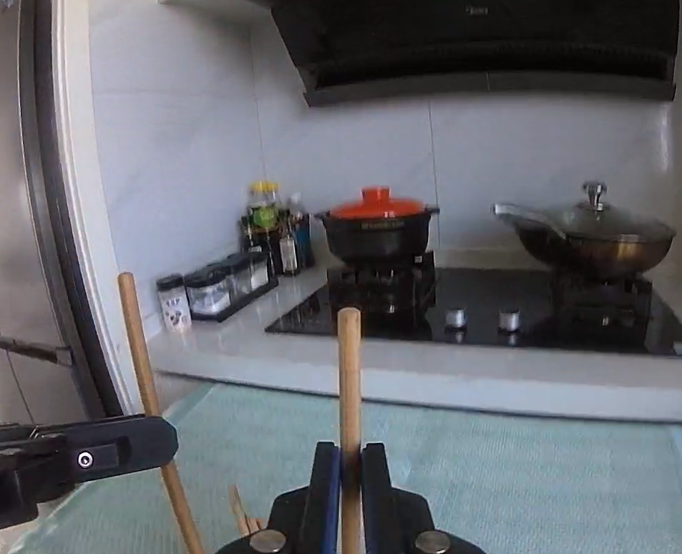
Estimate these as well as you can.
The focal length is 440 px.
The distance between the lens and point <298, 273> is 1136 mm.
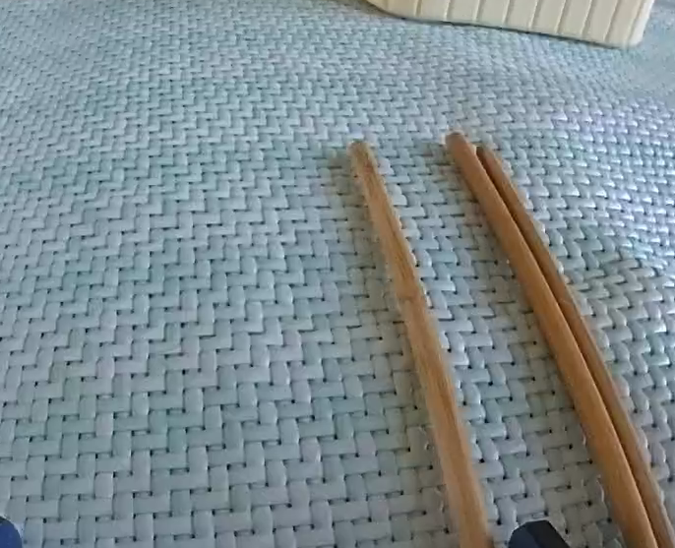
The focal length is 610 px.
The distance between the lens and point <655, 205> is 198 mm.
